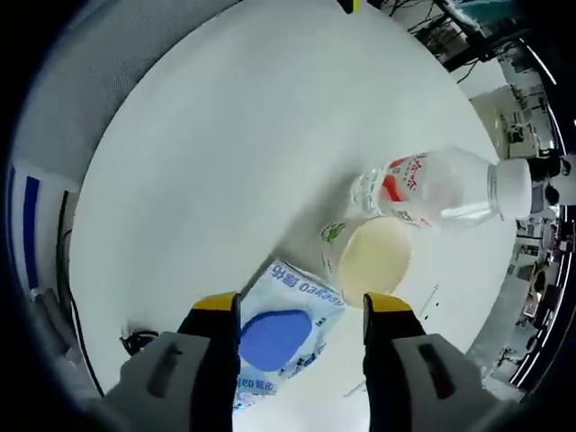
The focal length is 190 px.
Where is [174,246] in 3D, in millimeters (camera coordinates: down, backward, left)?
(39, -168, 132)

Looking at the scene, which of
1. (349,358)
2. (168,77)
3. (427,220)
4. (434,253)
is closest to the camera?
(427,220)

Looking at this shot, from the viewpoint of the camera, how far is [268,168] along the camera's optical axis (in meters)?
0.186

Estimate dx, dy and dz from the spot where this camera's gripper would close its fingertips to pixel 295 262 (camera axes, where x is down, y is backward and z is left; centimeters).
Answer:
(0.0, -6.7, 1.4)

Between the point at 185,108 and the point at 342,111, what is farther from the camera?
the point at 342,111

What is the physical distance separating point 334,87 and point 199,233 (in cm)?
22.9

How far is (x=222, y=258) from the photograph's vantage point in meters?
0.179

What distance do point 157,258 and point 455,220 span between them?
0.447 meters

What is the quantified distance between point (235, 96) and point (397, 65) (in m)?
0.270

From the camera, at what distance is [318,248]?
19.9 cm

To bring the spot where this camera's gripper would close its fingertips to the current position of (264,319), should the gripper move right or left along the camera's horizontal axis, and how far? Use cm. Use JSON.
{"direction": "left", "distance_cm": 4.8}

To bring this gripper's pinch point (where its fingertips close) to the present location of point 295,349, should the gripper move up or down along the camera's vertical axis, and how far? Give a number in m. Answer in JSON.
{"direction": "down", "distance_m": 0.118}

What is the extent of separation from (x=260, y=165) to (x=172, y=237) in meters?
0.122

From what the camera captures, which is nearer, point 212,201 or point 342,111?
point 212,201

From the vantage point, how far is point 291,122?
0.188 m

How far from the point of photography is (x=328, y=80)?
0.638 ft

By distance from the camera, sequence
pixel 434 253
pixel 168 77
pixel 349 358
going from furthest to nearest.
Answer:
pixel 434 253
pixel 349 358
pixel 168 77

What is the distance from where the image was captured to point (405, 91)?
22.1 centimetres

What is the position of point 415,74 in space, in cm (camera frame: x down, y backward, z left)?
(-24.5, -22.7, -21.2)

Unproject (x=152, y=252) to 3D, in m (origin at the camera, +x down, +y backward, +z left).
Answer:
(0.048, -0.161, 0.163)

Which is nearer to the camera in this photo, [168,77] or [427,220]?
[427,220]

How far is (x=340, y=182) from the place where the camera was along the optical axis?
20.2 centimetres

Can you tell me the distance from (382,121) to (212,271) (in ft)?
0.885

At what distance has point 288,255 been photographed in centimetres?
19.3

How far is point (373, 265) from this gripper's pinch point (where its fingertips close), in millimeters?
47

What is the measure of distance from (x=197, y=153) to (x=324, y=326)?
0.798ft

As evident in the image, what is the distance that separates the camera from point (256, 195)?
184 millimetres
